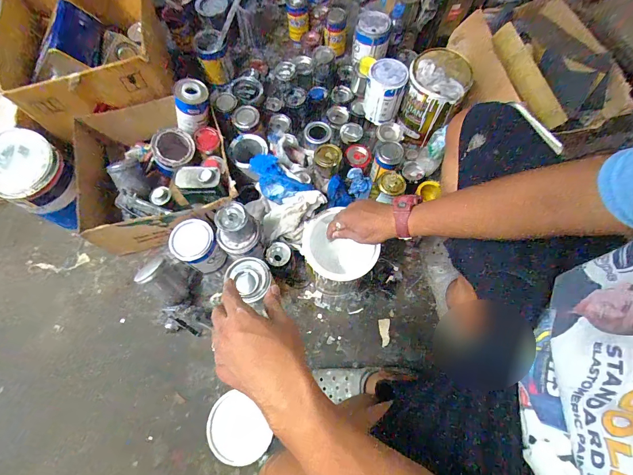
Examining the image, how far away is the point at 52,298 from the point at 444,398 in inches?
38.69

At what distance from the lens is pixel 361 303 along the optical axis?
850 millimetres

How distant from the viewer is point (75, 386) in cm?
79.4

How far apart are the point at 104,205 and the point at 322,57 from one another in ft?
2.400

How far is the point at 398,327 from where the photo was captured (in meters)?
0.818

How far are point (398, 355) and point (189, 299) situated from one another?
0.540 meters

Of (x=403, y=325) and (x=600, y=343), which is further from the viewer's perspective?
(x=403, y=325)

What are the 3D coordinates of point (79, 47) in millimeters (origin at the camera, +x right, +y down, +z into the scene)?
(-648, -519, 885)

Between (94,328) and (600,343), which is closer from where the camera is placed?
(600,343)

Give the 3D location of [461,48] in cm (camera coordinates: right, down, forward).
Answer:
(46.4, -60.1, 103.2)

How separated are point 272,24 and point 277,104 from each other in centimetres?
34.0

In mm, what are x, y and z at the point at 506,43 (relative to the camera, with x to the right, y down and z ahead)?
(566, -575, 964)

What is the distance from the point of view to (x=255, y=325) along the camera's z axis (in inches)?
13.77

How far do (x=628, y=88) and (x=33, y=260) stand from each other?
5.538ft

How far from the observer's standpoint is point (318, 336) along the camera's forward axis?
819mm

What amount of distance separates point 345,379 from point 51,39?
114.0 cm

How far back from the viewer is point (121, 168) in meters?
0.843

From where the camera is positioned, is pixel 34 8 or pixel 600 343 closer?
pixel 600 343

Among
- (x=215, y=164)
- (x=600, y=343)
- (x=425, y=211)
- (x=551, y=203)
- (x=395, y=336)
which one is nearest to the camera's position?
(x=600, y=343)

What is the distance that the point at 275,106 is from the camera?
96.7cm

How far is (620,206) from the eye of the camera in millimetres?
307

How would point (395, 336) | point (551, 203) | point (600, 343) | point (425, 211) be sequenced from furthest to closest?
point (395, 336), point (425, 211), point (551, 203), point (600, 343)

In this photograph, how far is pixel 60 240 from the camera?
0.920 m
